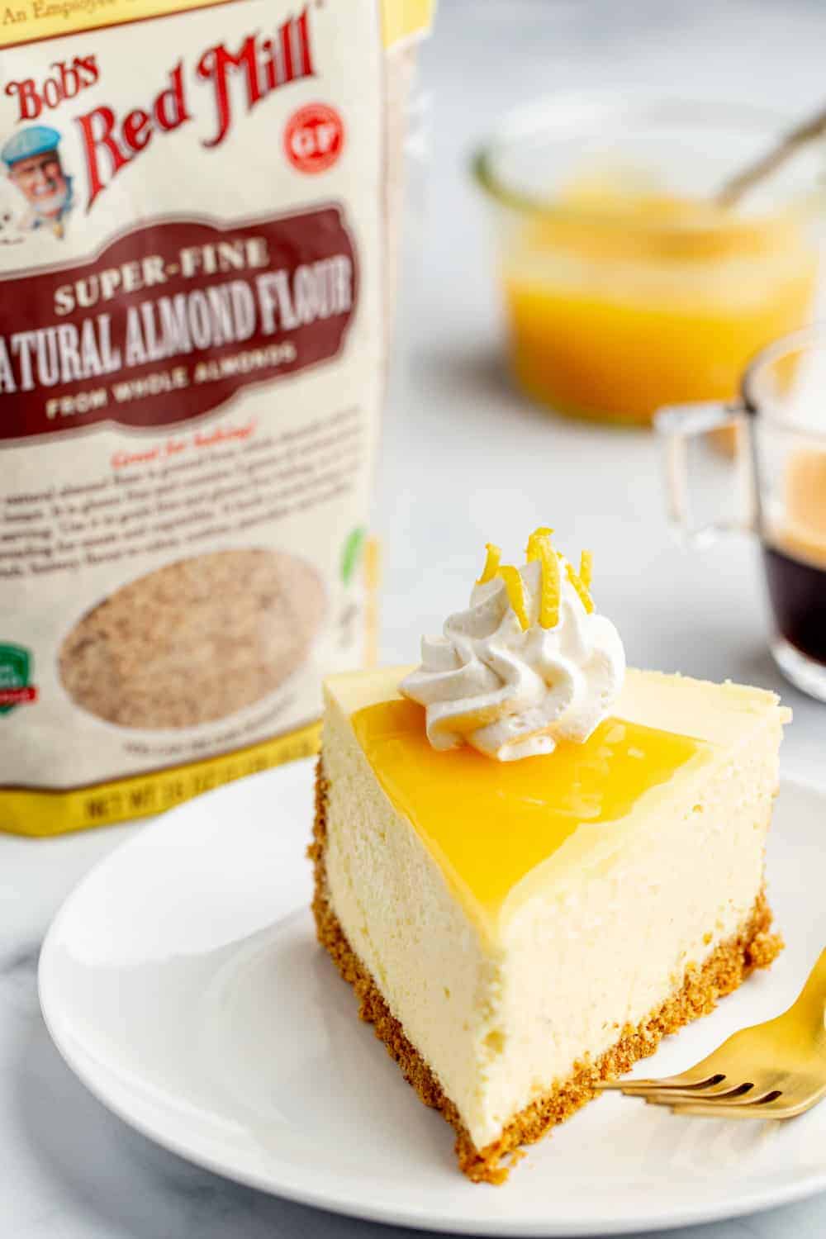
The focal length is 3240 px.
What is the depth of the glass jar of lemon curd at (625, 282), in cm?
110.8
